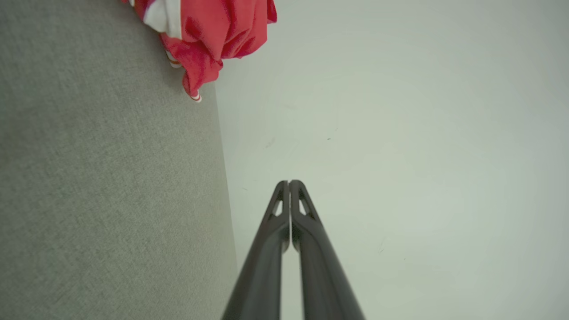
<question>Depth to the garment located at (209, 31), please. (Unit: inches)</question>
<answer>approx. 6.3 in</answer>
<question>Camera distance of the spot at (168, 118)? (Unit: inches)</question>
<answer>approx. 8.3 in</answer>
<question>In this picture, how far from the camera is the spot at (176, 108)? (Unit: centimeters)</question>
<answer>approx. 22.6 cm</answer>
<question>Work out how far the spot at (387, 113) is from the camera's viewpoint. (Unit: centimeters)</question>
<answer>approx. 58.4 cm</answer>
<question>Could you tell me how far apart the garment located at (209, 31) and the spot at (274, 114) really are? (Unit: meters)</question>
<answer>approx. 0.430 m</answer>
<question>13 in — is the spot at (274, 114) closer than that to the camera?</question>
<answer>no</answer>
